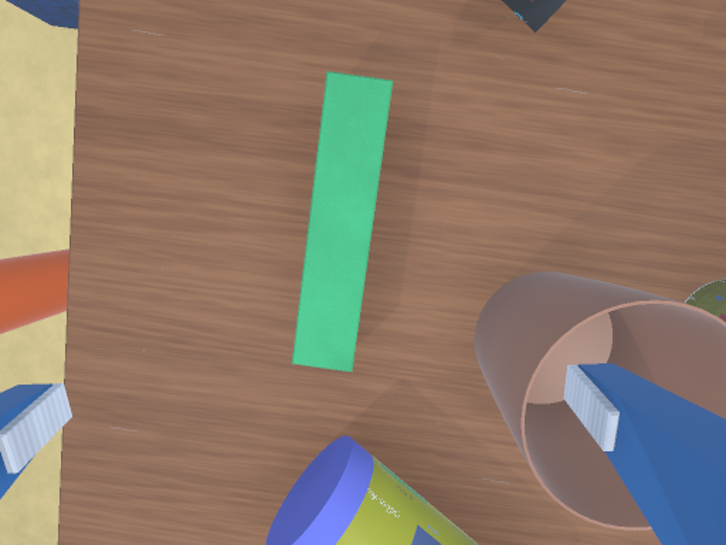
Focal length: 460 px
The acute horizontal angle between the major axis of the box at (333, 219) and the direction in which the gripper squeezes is 80 deg.
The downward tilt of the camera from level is 81 deg.
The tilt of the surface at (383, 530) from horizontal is 44 deg.
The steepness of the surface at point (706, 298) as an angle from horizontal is 90 deg.
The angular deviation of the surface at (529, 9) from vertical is 0 deg.
